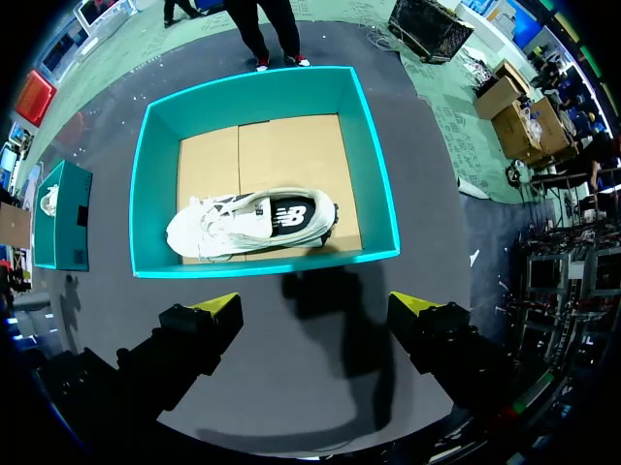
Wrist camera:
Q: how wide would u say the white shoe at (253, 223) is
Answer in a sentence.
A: The width of the white shoe at (253, 223) is 7.9 centimeters.
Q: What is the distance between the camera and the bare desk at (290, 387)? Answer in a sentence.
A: The bare desk at (290, 387) appears at a camera distance of 32.2 centimeters.
